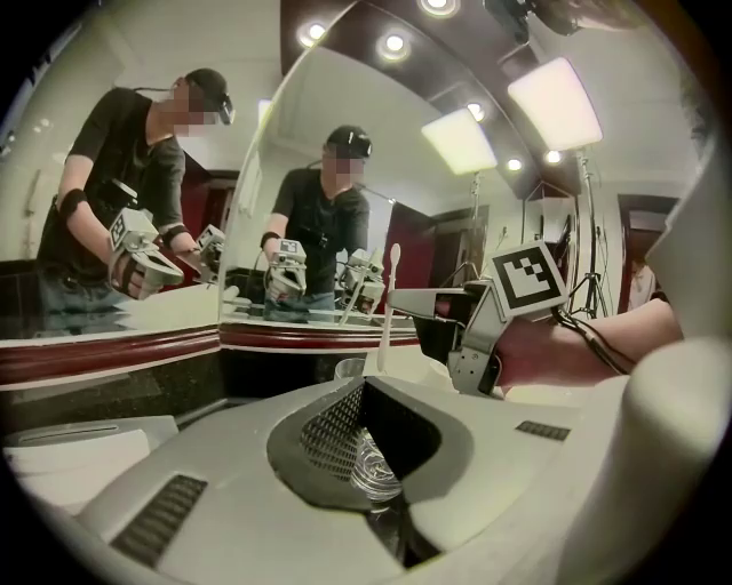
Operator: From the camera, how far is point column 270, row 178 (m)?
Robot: The camera is separated from point column 270, row 178 by 1.297 metres.
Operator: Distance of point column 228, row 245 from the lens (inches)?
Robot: The distance between the lens and point column 228, row 245 is 7.4 inches.
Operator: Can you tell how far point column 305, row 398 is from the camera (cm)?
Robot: The distance between the lens and point column 305, row 398 is 7.1 centimetres.
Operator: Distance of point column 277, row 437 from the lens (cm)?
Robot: Point column 277, row 437 is at a depth of 4.1 centimetres.
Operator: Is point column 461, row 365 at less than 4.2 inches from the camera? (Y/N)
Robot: N
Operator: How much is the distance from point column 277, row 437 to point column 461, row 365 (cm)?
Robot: From point column 277, row 437 to point column 461, row 365 it is 16.2 centimetres.
